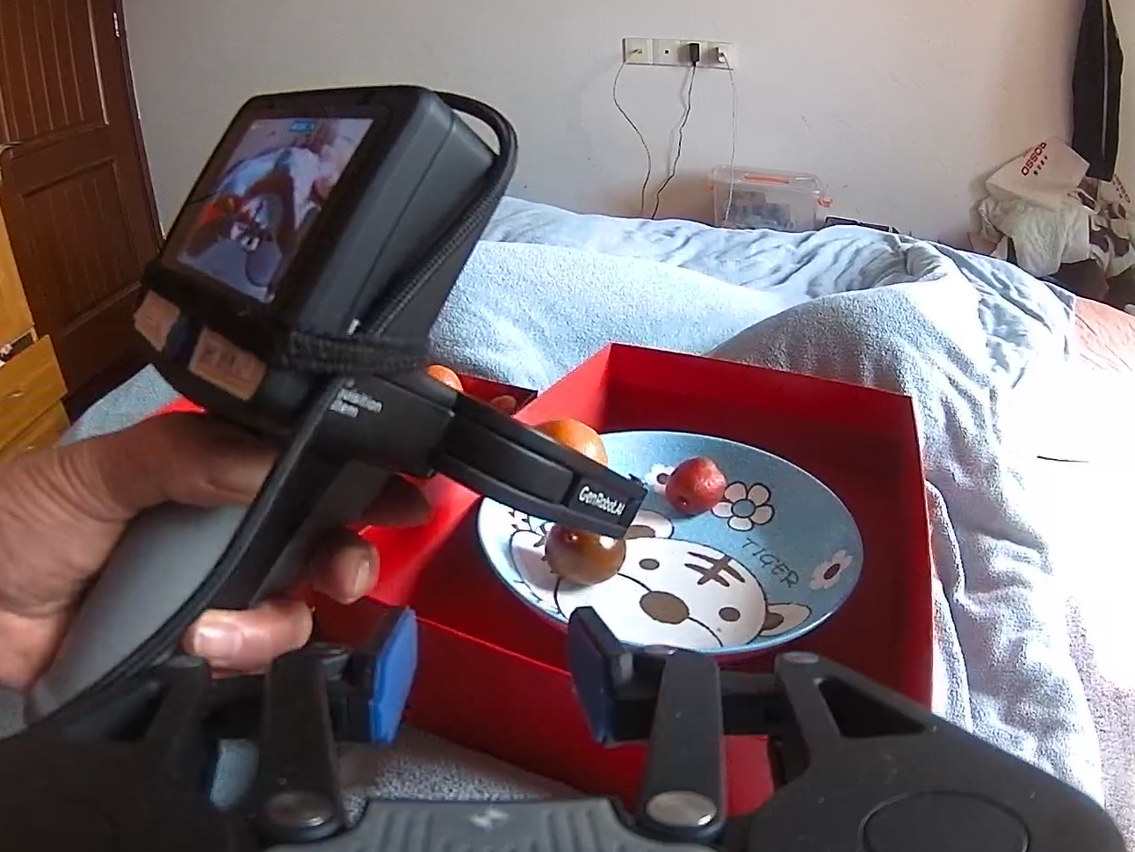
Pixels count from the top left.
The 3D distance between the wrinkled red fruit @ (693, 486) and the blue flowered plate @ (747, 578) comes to 0.068 m.
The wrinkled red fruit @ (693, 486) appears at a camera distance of 0.372 m.
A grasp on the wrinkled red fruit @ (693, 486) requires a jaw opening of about 0.035 m.
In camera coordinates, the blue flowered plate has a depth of 0.327 m.
